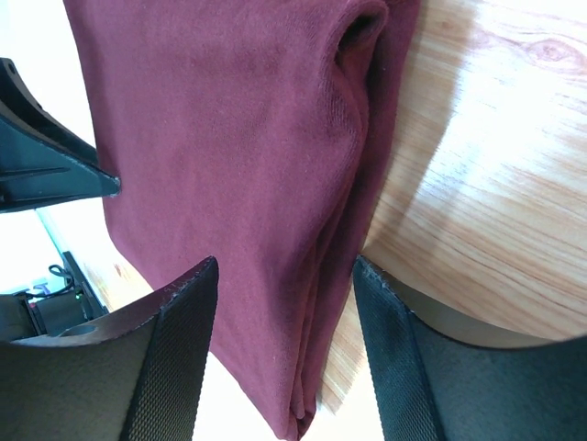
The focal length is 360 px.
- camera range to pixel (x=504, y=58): 10 centimeters
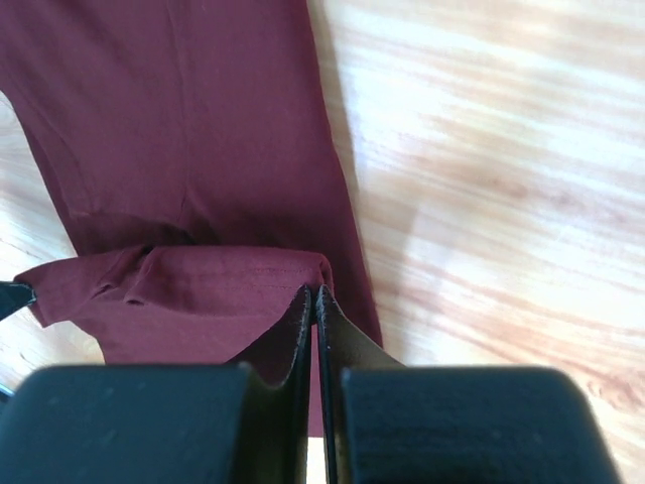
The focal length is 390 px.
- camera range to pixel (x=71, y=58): 24 centimeters
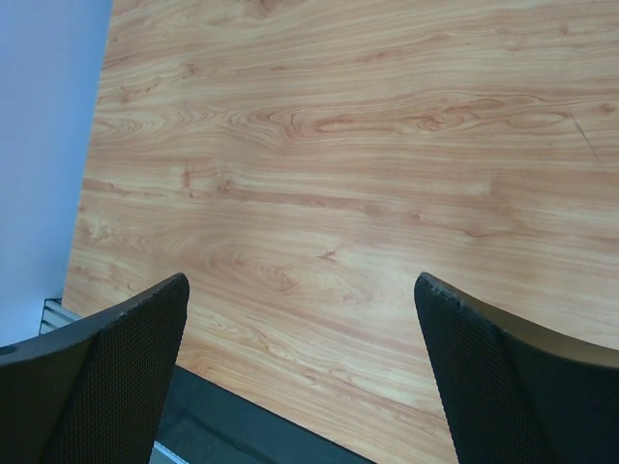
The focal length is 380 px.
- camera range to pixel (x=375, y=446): 39 centimeters
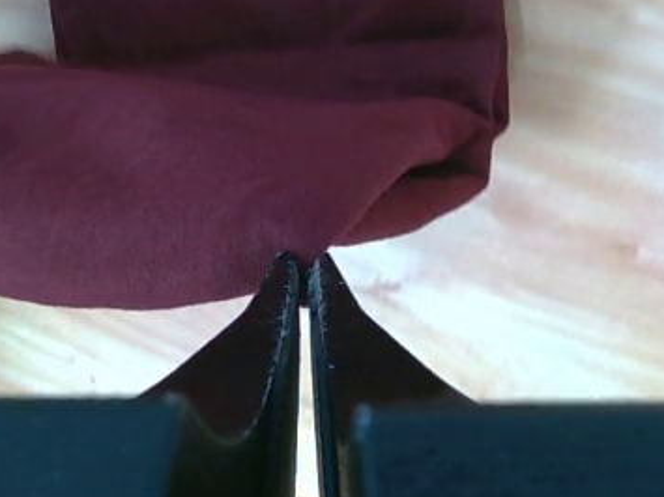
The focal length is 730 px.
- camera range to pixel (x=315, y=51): 31 centimeters
